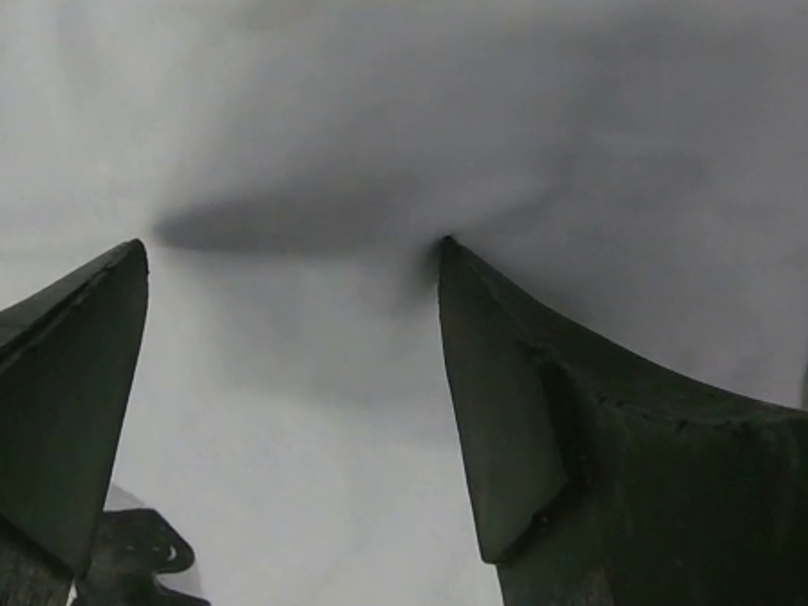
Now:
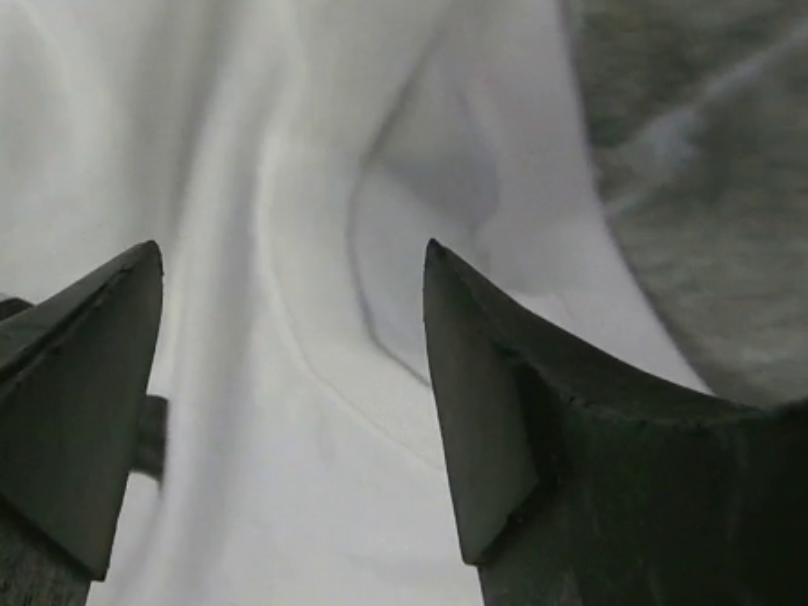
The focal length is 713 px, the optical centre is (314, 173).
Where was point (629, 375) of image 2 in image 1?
on the gripper
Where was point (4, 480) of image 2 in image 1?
on the gripper
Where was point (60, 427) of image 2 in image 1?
on the gripper
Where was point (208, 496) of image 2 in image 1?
hidden
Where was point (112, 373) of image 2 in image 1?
on the gripper
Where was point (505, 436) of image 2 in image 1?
on the gripper
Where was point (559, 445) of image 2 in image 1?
on the gripper
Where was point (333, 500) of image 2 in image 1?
[192, 367]
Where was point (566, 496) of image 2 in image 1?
on the gripper
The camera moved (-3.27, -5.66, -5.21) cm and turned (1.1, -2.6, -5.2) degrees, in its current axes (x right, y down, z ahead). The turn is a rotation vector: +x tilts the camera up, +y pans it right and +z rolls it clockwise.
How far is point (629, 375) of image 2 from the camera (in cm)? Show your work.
Same point in image 1: it moves with the camera, so can't triangulate
Depth by eye ≈ 8.1 cm
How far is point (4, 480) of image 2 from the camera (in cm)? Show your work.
Same point in image 1: it moves with the camera, so can't triangulate
Depth by eye ≈ 7.5 cm
